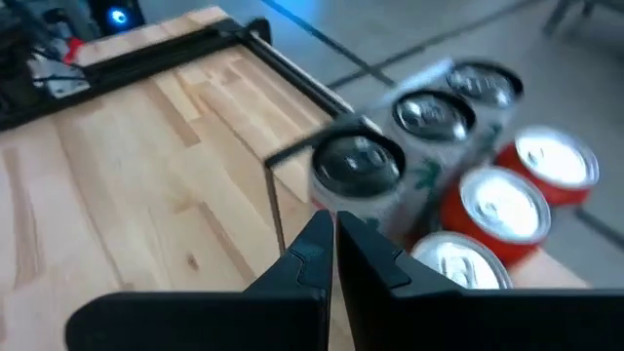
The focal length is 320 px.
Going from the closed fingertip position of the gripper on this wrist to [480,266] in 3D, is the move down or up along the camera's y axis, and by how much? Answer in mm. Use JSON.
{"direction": "down", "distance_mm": 34}

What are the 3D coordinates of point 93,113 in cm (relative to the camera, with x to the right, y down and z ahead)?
(-34.9, -9.5, 50.4)

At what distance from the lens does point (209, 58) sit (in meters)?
0.603

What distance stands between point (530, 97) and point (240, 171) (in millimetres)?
1957

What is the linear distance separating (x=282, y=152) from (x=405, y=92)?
9.5 cm

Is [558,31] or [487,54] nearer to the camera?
[487,54]

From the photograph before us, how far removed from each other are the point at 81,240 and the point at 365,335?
15.90 inches

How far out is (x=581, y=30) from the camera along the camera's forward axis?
2.224 meters

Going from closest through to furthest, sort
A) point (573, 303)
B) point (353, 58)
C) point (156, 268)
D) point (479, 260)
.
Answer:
point (573, 303)
point (479, 260)
point (156, 268)
point (353, 58)

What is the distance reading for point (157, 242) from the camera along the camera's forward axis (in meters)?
0.362

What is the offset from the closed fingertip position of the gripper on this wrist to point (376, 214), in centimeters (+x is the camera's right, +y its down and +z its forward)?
(2.6, 0.4, 6.2)

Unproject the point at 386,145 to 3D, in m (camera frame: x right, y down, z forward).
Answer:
(0.046, -0.016, 0.189)

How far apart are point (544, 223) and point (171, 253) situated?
34.6 centimetres

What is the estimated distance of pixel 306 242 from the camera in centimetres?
7.9

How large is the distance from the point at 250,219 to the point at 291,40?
201.8cm

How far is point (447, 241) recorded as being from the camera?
185 mm

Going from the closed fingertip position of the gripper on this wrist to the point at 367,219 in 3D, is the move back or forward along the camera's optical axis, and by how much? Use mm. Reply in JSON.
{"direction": "forward", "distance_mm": 65}

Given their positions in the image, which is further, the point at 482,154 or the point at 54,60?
the point at 54,60

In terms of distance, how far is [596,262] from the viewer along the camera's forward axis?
46.55 inches

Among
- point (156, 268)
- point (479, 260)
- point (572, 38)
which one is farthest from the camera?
point (572, 38)

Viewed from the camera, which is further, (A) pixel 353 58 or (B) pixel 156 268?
(A) pixel 353 58

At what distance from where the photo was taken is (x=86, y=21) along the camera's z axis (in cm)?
142.2

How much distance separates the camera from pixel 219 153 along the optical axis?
0.450 metres

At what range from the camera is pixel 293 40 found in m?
2.155

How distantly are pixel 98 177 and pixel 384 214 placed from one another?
1.337 ft

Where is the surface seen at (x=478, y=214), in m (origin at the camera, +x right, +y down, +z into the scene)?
(0.105, 0.026, 0.196)

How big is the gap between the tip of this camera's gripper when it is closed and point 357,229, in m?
0.022
